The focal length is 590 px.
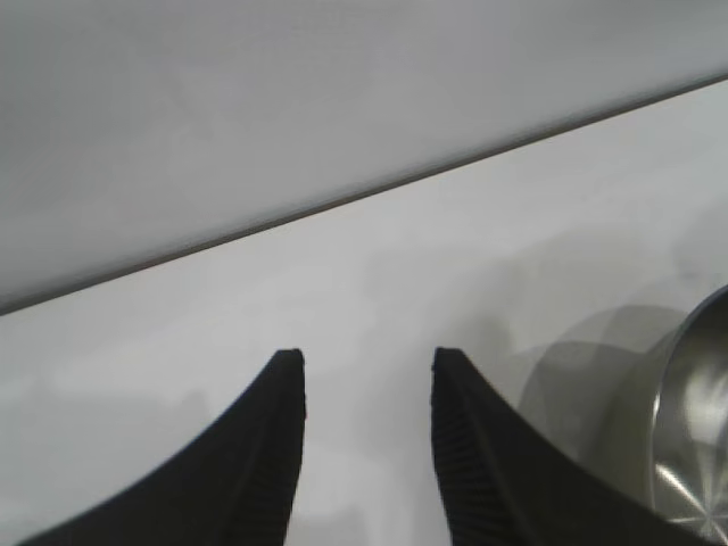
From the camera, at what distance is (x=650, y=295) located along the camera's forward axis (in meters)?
0.351

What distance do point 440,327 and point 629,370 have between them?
4.37 inches

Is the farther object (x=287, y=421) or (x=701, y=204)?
(x=701, y=204)

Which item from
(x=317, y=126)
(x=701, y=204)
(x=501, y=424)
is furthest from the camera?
(x=701, y=204)

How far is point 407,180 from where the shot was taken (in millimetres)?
349

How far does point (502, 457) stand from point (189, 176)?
200mm

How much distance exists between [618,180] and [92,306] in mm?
316

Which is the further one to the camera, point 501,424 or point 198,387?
point 198,387

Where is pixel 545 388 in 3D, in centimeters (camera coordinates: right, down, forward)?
(9.3, 7.0, 31.5)

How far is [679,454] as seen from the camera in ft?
0.971

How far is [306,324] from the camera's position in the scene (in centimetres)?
29.3

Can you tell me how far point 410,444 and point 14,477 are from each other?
168mm

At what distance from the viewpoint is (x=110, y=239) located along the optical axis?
10.36 inches

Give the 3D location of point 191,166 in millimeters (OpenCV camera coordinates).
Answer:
(-74, -37, 241)

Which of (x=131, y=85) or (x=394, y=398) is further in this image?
(x=394, y=398)

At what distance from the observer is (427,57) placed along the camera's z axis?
249mm

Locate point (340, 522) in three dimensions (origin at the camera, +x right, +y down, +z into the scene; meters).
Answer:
(-0.014, 0.118, 0.264)

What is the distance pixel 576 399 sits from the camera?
12.47 inches

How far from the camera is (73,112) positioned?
0.619ft

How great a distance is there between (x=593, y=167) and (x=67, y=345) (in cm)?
31.7

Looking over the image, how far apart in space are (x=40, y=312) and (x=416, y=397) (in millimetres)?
178

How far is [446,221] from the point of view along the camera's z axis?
33.9 centimetres

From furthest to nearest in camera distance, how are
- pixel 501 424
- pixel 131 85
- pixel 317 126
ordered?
1. pixel 317 126
2. pixel 131 85
3. pixel 501 424
